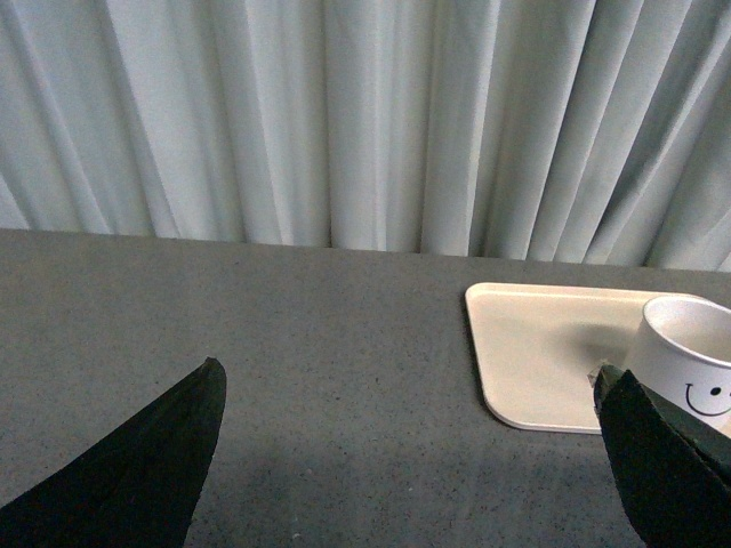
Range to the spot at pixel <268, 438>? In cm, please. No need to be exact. Maybe 37 cm.
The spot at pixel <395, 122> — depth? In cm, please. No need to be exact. I'd say 59 cm.
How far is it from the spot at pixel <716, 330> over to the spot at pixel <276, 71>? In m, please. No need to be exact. I'd say 0.53 m.
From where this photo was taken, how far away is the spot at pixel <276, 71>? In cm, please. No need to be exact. I'd estimate 56 cm.
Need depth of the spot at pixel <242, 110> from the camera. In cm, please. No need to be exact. Maybe 57 cm.
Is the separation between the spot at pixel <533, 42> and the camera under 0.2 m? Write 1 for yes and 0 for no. 0
